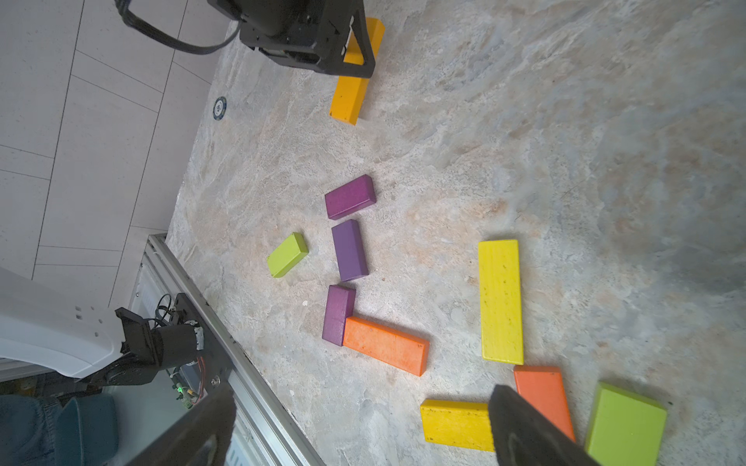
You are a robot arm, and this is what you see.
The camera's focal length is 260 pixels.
Operator: Relative to where the hand is now, is the yellow block seen at 501,301 left or right?
Robot: Right, no doubt.
Operator: How far forward until the jaws are level with the yellow block seen at 501,301? (in meters)
Robot: The yellow block seen at 501,301 is 0.108 meters ahead.
